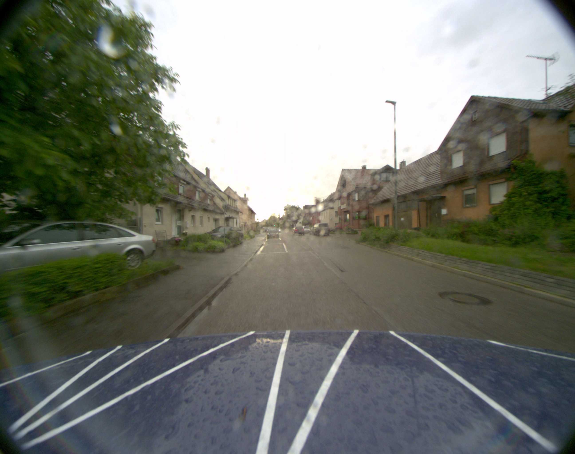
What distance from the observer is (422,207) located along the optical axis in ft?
53.4

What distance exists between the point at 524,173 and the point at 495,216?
2275mm

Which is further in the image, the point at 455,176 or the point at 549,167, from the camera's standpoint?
the point at 455,176

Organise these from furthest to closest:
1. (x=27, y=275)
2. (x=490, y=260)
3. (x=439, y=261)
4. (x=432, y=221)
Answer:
(x=432, y=221)
(x=439, y=261)
(x=490, y=260)
(x=27, y=275)

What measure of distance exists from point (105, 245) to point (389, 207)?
22.7 meters

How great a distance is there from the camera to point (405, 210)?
18781 mm

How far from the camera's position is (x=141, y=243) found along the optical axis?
241 inches

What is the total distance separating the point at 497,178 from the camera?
11.0 metres

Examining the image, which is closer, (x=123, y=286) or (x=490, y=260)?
(x=123, y=286)

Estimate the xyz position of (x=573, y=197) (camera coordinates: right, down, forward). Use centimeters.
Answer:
(1395, -155, 989)

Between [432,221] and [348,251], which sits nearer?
[348,251]

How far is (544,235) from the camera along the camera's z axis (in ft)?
27.1

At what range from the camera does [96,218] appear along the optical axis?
196 inches

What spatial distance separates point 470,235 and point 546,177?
4018mm

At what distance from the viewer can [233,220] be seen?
89.6 feet

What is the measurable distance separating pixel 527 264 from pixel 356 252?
22.7ft

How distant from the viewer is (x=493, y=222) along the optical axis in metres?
10.9

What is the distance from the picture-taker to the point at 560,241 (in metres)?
7.68

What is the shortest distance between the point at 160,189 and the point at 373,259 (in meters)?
8.86

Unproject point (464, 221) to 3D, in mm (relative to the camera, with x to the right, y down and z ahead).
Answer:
(11265, -524, 12922)

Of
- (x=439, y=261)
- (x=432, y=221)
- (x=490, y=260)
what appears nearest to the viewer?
(x=490, y=260)

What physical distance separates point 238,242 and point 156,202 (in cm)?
1295

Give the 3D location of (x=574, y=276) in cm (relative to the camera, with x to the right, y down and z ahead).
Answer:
(571, 95, 403)
